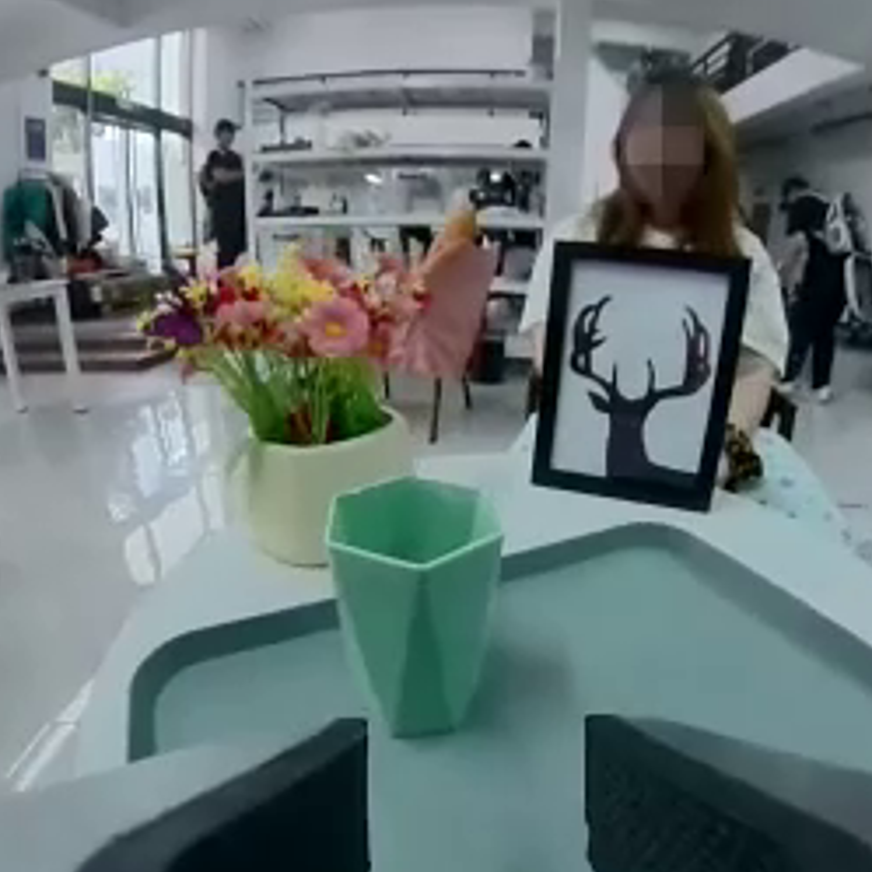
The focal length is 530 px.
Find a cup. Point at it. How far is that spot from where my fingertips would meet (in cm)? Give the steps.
Where the fingertips would meet: at (511, 710), depth ~ 11.0 cm
Cup: at (411, 600), depth ~ 17.2 cm
Ahead = object depth - fingertip depth = 17.2 - 11.0 = 6.2 cm
Right of the fingertips ~ -2.9 cm
Down from the fingertips ~ -0.9 cm
Distance = sqrt(ahead**2 + right**2 + down**2) = sqrt(6.2**2 + (-2.9)**2 + (-0.9)**2) = 6.9 cm
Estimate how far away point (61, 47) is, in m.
2.890
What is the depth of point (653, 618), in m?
0.287
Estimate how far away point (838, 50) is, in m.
2.934
